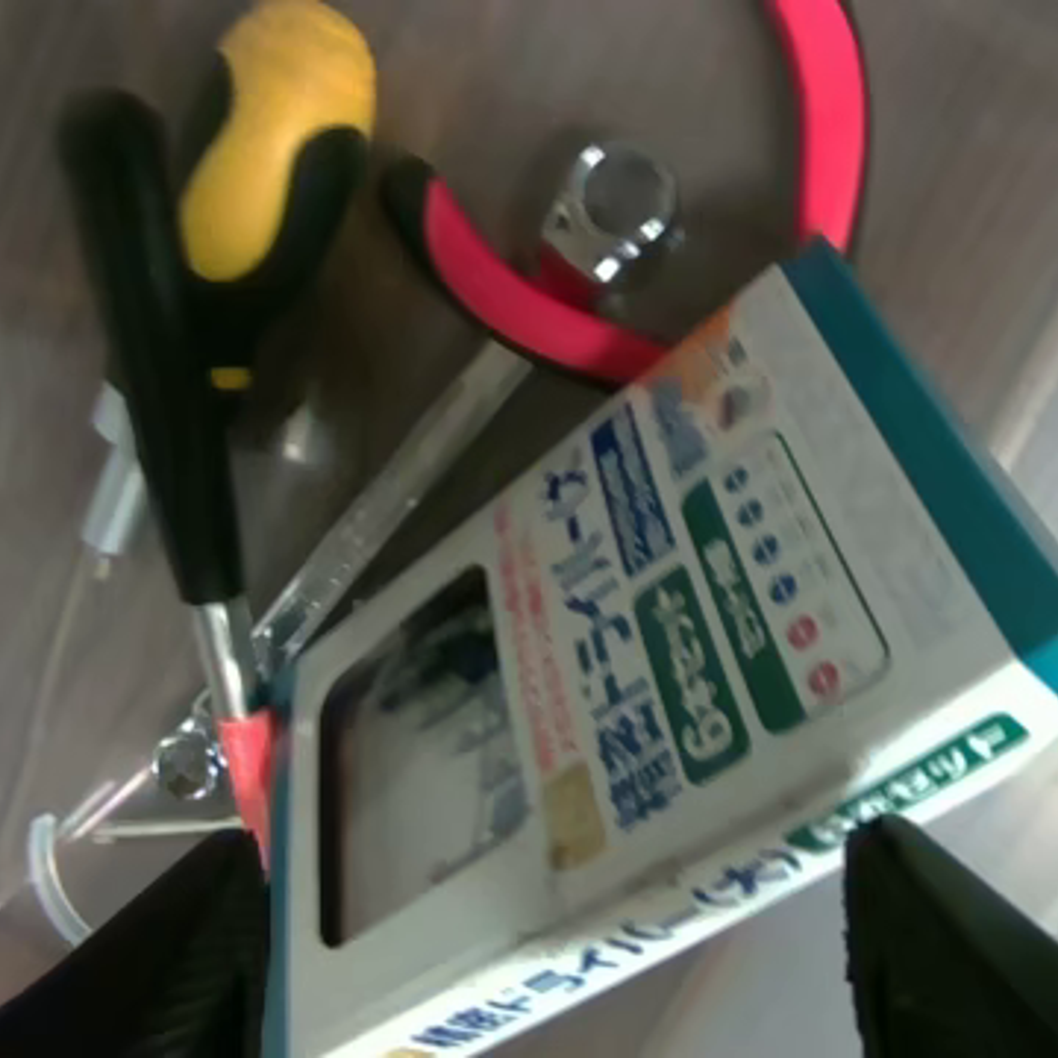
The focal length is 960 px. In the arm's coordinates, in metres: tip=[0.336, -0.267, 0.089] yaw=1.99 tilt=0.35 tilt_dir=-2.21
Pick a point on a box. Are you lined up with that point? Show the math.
Box: pixel (753, 633)
Spot straight below the gripper: (621, 769)
Error right in the picture ≈ 0.017 m
Error up in the picture ≈ 0.018 m
Picture right, in the arm's axes = (cos(yaw), sin(yaw)) = (cos(1.99), sin(1.99)) = (-0.407, 0.913)
Picture up, in the arm's axes = (-sin(yaw), cos(yaw)) = (-0.913, -0.407)
Move = error right * picture right + error up * picture up = 0.017 * (-0.407, 0.913) + 0.018 * (-0.913, -0.407) = (-0.023, 0.008) m
Target = tip + move = (0.336, -0.267) + (-0.023, 0.008) = (0.313, -0.259) m
Distance to move = sqrt((-0.023)^2 + 0.008^2) = 0.024 m
Lined up (within 0.02 m)? 0.024 >= 0.02, so no
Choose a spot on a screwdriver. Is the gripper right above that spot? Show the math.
Screwdriver: pixel (198, 265)
Spot straight below the gripper: (621, 769)
Error right in the picture ≈ -0.079 m
Error up in the picture ≈ 0.067 m
Picture right, in the arm's axes = (cos(yaw), sin(yaw)) = (cos(1.99), sin(1.99)) = (-0.407, 0.913)
Picture up, in the arm's axes = (-sin(yaw), cos(yaw)) = (-0.913, -0.407)
Move = error right * picture right + error up * picture up = -0.079 * (-0.407, 0.913) + 0.067 * (-0.913, -0.407) = (-0.029, -0.099) m
Target = tip + move = (0.336, -0.267) + (-0.029, -0.099) = (0.307, -0.366) m
Distance to move = sqrt((-0.029)^2 + (-0.099)^2) = 0.103 m
Lined up (within 0.02 m)? 0.103 >= 0.02, so no
